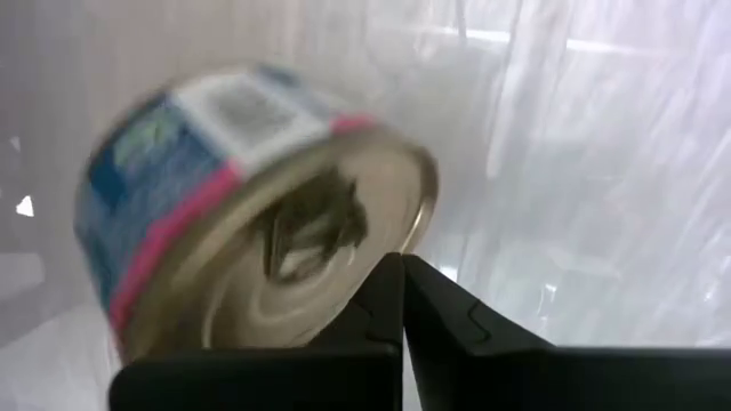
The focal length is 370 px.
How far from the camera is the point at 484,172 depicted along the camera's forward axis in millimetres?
135

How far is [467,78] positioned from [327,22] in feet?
0.174

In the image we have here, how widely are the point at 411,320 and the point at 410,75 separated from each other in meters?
0.085

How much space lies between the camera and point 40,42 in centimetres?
14.5

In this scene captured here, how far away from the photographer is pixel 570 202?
134mm

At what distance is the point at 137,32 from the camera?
13.9 cm

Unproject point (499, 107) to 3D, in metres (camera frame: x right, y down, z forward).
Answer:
(0.046, -0.035, 0.129)

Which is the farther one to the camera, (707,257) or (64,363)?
(64,363)

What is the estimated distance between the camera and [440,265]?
0.480 feet

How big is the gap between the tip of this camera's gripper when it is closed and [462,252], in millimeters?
43

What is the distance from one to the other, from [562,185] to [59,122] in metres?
0.202

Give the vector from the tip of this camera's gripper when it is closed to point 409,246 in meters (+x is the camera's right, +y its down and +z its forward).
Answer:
(0.005, -0.004, 0.033)

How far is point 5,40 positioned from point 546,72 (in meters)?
0.207

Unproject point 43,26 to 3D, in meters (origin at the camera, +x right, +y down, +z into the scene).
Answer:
(-0.126, -0.070, 0.143)

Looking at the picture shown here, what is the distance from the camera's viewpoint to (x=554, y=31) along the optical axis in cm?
12.1

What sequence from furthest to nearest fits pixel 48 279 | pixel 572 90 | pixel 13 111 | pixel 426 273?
pixel 48 279, pixel 13 111, pixel 572 90, pixel 426 273

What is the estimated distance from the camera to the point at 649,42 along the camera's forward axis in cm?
11.8

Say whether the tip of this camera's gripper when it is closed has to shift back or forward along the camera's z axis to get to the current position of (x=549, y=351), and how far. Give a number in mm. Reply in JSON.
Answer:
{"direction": "back", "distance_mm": 73}

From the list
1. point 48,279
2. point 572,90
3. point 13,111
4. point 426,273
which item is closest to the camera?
point 426,273

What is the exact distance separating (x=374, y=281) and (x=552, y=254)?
0.087m

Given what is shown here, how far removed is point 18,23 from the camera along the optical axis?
14.4cm

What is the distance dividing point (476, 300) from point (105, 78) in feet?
0.526

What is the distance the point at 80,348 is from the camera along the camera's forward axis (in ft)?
0.601

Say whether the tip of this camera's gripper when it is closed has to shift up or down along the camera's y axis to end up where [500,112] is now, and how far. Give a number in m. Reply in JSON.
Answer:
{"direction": "up", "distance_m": 0.052}

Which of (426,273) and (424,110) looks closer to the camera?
(426,273)

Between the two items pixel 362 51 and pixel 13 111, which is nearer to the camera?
pixel 362 51

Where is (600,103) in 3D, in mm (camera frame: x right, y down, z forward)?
(79, -35, 125)
